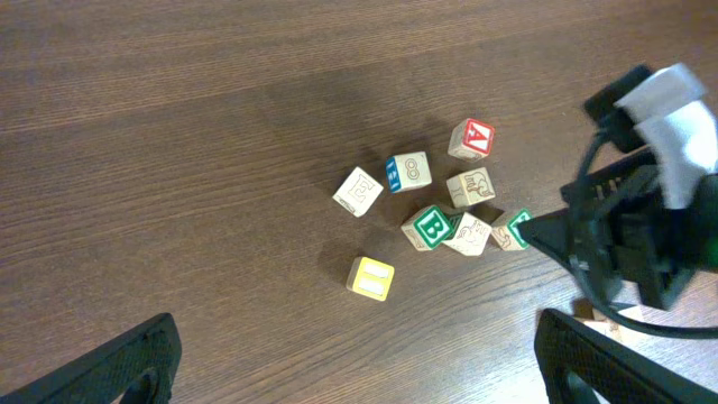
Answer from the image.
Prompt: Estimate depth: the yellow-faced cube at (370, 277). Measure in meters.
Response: 0.307

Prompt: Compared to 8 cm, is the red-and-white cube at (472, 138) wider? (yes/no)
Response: No.

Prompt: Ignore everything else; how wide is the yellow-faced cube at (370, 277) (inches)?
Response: 1.4

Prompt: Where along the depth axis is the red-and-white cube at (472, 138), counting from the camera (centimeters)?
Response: 35.0

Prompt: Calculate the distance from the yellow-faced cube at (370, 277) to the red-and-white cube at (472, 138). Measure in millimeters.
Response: 165

